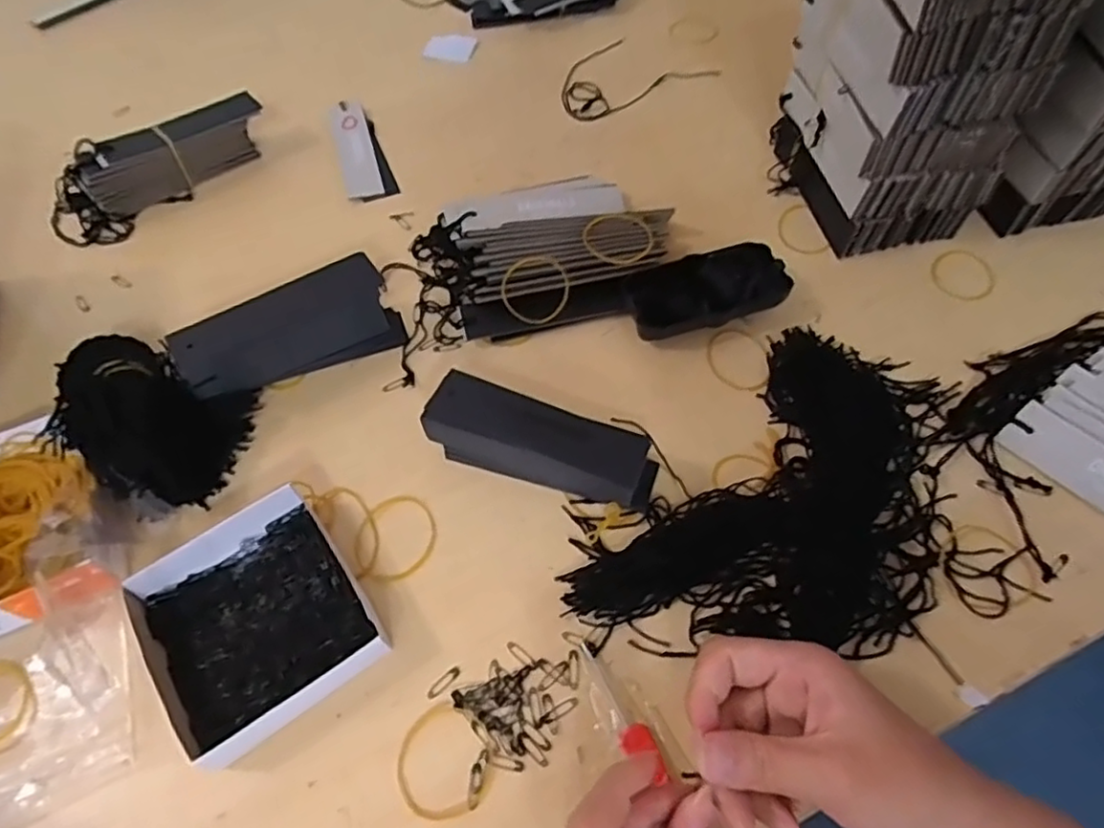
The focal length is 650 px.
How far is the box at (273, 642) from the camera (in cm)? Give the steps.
Edge pixels: (154, 687), (349, 570)
Physical span ≈ 11.8 cm
Span in pixels = sqrt((349 - 154)^2 + (687 - 570)^2) = 227 px
Distance from the camera = focal length * physical span / span in pixels = 650 * 11.8 / 227 = 33.8 cm
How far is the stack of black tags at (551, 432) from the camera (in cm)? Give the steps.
Edge pixels: (424, 406), (653, 487)
Physical span ≈ 14.1 cm
Span in pixels = sqrt((653 - 424)^2 + (487 - 406)^2) = 243 px
Distance from the camera = focal length * physical span / span in pixels = 650 * 14.1 / 243 = 37.7 cm
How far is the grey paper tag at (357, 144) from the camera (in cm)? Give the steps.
Edge pixels: (343, 101), (367, 199)
Physical span ≈ 8.5 cm
Span in pixels = sqrt((367 - 343)^2 + (199 - 101)^2) = 101 px
Distance from the camera = focal length * physical span / span in pixels = 650 * 8.5 / 101 = 54.7 cm
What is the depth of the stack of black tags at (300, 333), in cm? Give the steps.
Edge pixels: (172, 363), (382, 276)
Physical span ≈ 14.5 cm
Span in pixels = sqrt((382 - 172)^2 + (363 - 276)^2) = 227 px
Distance from the camera = focal length * physical span / span in pixels = 650 * 14.5 / 227 = 41.5 cm
